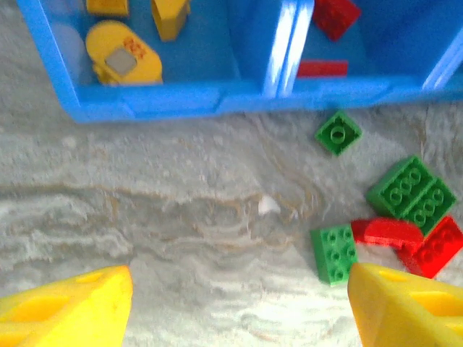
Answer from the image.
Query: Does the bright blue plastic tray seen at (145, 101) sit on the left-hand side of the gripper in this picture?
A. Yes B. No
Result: A
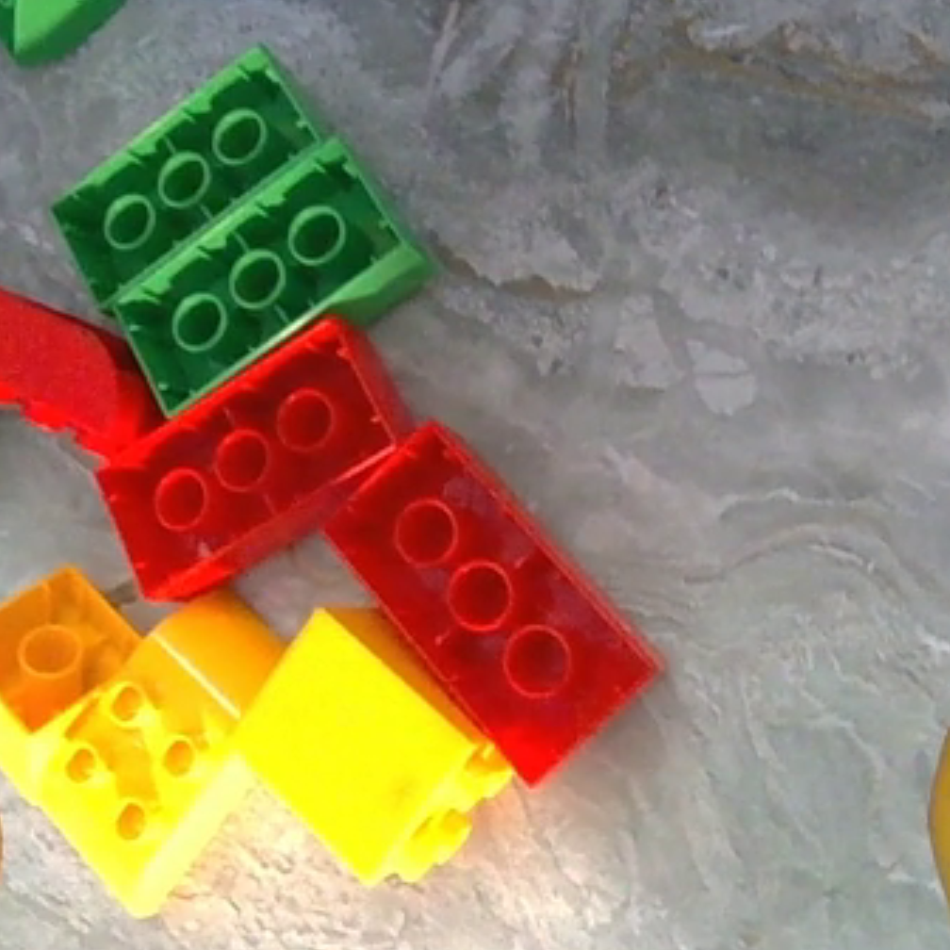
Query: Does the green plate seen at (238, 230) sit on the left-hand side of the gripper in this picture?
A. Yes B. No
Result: A
